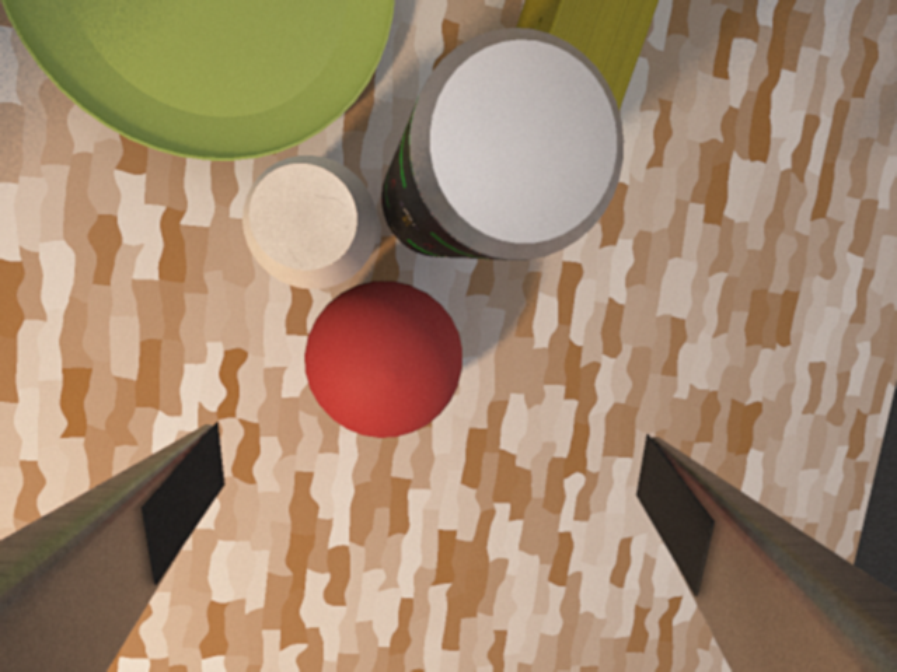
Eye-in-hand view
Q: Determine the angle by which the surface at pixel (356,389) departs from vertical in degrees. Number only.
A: 66
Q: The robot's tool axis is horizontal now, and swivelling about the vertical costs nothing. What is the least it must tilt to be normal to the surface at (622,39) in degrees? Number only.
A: 90
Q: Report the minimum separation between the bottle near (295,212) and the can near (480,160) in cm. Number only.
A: 0.7
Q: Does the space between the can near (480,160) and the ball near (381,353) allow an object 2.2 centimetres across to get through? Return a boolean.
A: false
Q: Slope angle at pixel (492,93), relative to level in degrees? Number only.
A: 0
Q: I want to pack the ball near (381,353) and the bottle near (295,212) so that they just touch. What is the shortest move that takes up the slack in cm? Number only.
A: 0.5
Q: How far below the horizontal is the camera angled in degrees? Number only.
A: 77
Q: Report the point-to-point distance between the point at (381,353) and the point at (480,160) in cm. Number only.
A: 9.1
